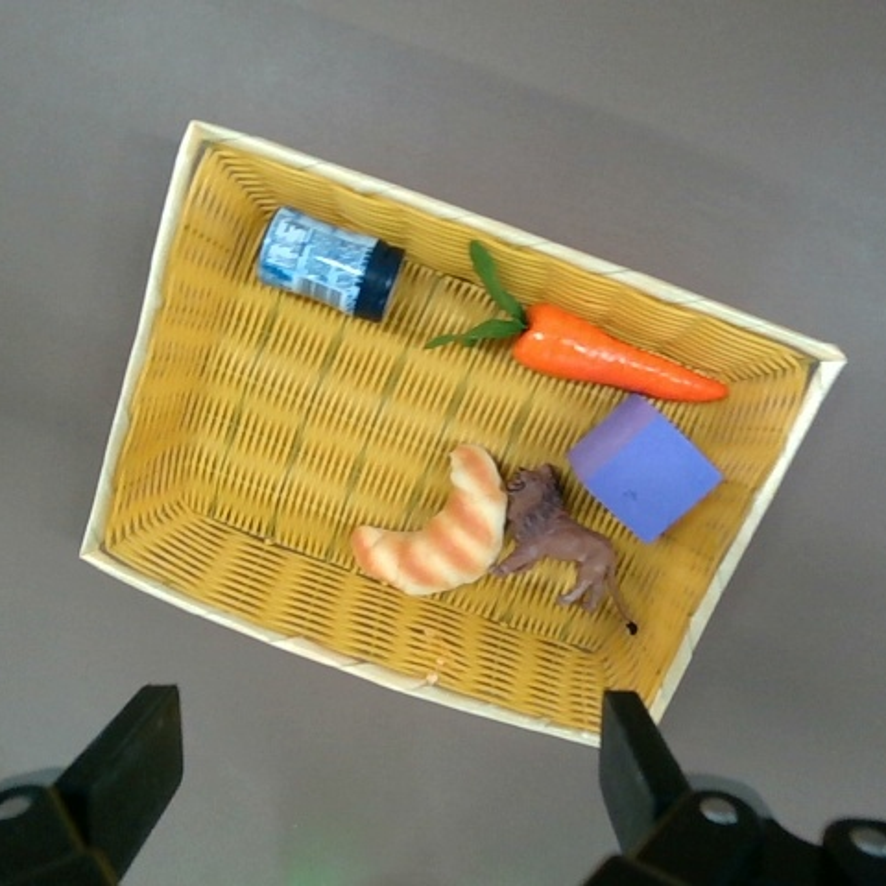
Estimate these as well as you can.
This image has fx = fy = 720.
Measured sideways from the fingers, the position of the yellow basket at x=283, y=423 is 10 cm to the left.
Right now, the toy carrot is 30 cm from the gripper tips.
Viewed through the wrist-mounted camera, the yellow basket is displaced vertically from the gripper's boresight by 4 cm up.
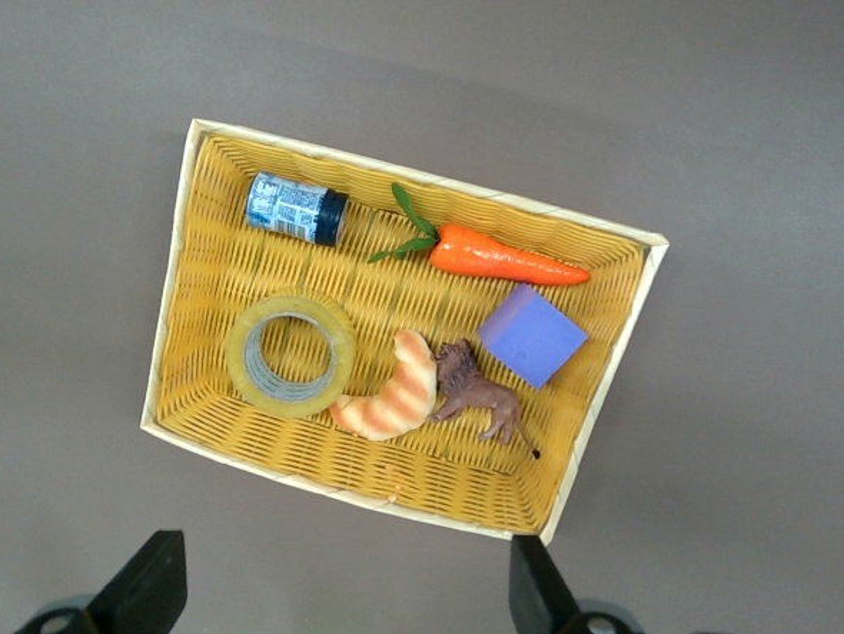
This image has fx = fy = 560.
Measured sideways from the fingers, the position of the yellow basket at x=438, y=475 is 6 cm to the right.
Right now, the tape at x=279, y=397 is 36 cm from the gripper tips.
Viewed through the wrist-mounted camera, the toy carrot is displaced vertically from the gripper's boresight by 10 cm up.
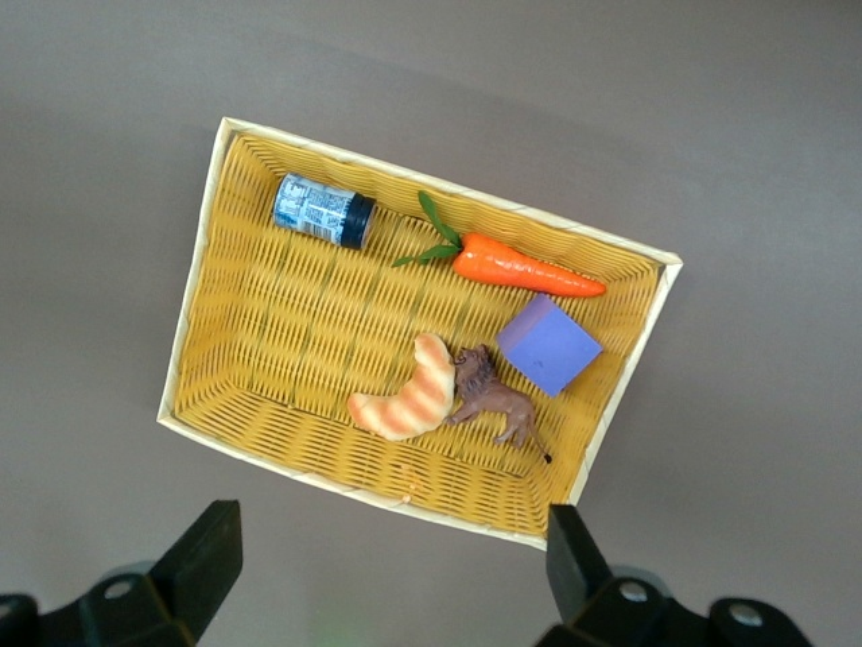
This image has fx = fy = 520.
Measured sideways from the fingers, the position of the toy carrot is 6 cm to the right.
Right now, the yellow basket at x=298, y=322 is 37 cm from the gripper tips.
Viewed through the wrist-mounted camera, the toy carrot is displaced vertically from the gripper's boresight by 8 cm up.
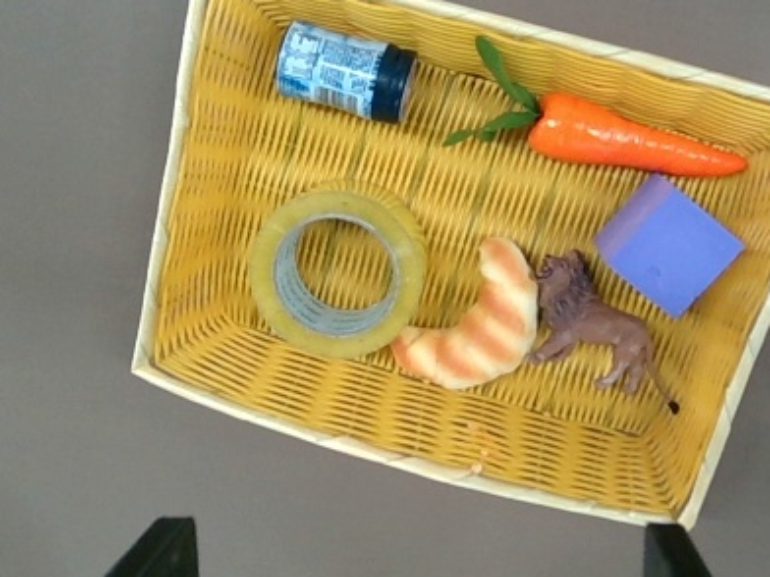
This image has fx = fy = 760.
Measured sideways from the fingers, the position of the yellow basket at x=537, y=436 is 6 cm to the right.
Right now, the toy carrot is 35 cm from the gripper tips.
